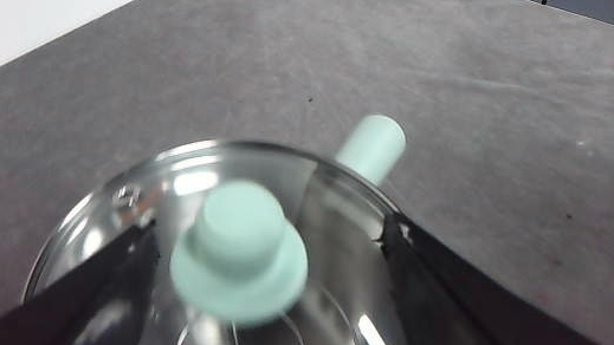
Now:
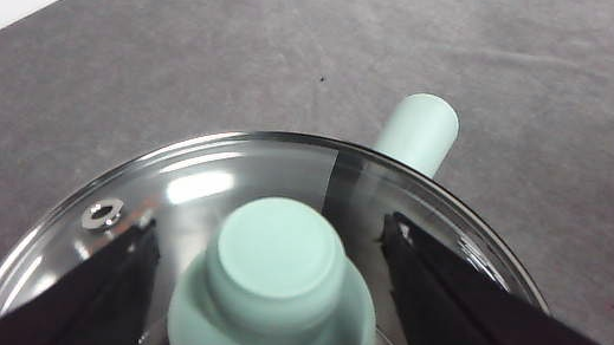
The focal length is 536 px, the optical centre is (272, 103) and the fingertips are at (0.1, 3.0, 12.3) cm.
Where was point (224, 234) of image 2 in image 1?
[209, 206]
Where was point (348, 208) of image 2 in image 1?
[307, 201]
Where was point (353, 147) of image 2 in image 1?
[313, 155]
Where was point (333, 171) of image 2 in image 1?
[299, 174]
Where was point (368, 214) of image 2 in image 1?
[321, 205]
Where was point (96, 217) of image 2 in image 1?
[123, 198]
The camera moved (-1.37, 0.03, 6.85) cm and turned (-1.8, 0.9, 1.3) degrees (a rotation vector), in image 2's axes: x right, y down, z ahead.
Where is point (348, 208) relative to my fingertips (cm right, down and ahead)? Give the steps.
Match in image 1: (307, 201)
Lens distortion: small
With the camera's turn undone = (307, 201) rotated by (1.8, -0.9, -1.3) degrees = (300, 183)
Shift in x = 300 - 348 = -48 px
Pixels from centre = 300 - 272 = 28 px
Depth = (focal length · move right - pixels from centre · move ahead) / shift = (536 · (-1.37) - 28 · 6.85) / (-48) = (-734.32 - 191.8) / (-48) = -926.12 / (-48) = 19.3 cm
Right of the camera = (x - centre x) · depth / focal length = (348 - 272) · 19.3 / 536 = 2.7 cm
Down from the camera = (y - centre y) · depth / focal length = (208 - 103) · 19.3 / 536 = 3.8 cm
Offset = (right, down, depth) - fingertips = (2.7, 3.8, 19.3) - (0.1, 3.0, 12.3) = (2.6, 0.8, 7.0) cm
Is that point where the fingertips would close? no
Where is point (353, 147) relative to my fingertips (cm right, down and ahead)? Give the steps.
Match in image 1: (313, 155)
Lens distortion: small
With the camera's turn undone = (313, 155) rotated by (1.8, -0.9, -1.3) degrees = (305, 137)
Shift in x = 305 - 353 = -48 px
Pixels from centre = 305 - 272 = 33 px
Depth = (focal length · move right - pixels from centre · move ahead) / shift = (536 · (-1.37) - 33 · 6.85) / (-48) = (-734.32 - 226.05) / (-48) = -960.37 / (-48) = 20.0 cm
Right of the camera = (x - centre x) · depth / focal length = (353 - 272) · 20.0 / 536 = 3.0 cm
Down from the camera = (y - centre y) · depth / focal length = (147 - 103) · 20.0 / 536 = 1.6 cm
Offset = (right, down, depth) - fingertips = (3.0, 1.6, 20.0) - (0.1, 3.0, 12.3) = (2.9, -1.4, 7.7) cm
Is that point where the fingertips would close? no
